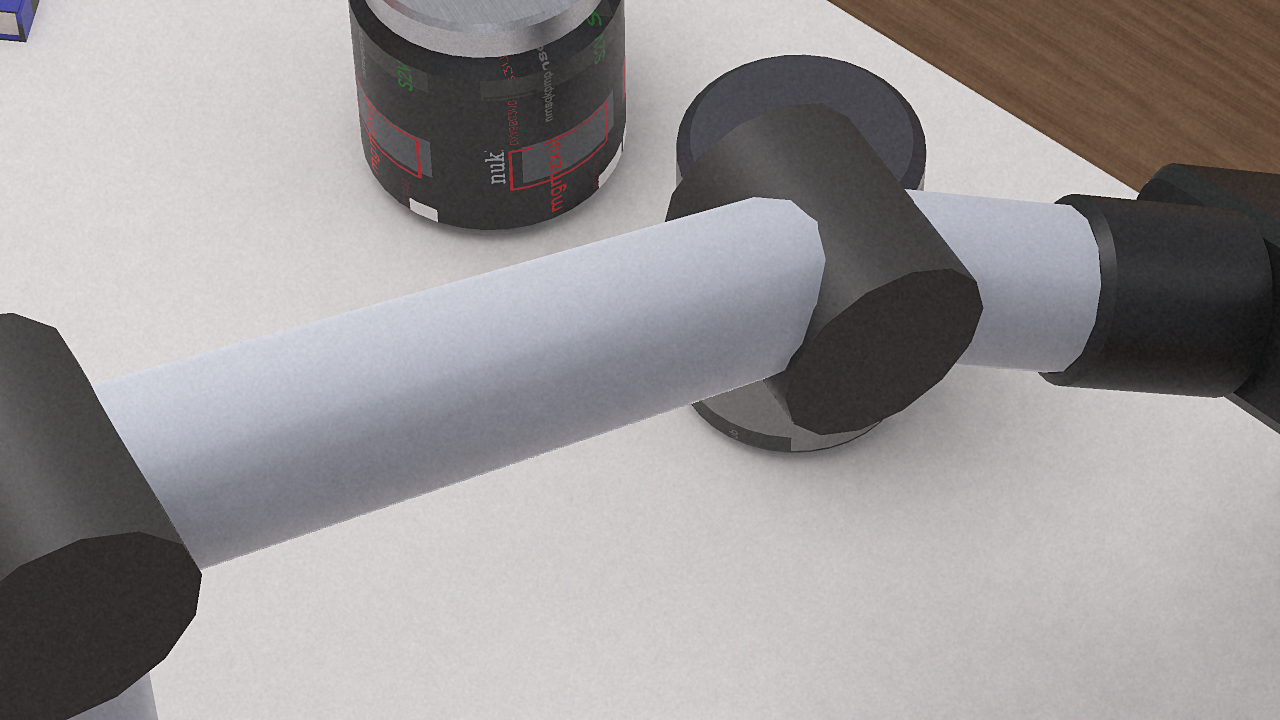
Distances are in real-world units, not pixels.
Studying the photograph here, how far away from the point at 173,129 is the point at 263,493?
19.00 inches

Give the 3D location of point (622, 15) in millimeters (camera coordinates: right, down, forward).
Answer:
(-6, -110, 1214)

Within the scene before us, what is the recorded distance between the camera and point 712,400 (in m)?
1.18

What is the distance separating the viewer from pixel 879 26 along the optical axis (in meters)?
2.31

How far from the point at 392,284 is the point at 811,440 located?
15.1 centimetres

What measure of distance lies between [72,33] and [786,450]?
300 mm

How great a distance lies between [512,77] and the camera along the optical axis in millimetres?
1184

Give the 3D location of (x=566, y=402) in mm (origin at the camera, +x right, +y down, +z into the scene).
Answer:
(-17, 10, 884)

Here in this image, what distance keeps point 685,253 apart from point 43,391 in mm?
201

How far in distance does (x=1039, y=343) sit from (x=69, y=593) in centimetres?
32.4

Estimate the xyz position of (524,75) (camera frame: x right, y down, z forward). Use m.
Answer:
(-0.036, -0.088, 1.185)

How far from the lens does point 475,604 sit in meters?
1.16

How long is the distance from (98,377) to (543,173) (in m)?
0.16

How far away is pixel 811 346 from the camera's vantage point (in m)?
0.95

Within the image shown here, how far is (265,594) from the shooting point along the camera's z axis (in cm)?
116.1

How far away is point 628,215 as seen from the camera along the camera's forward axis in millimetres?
1252

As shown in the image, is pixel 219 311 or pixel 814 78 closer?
pixel 814 78

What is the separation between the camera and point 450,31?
1.17 meters

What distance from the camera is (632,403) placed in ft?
2.97
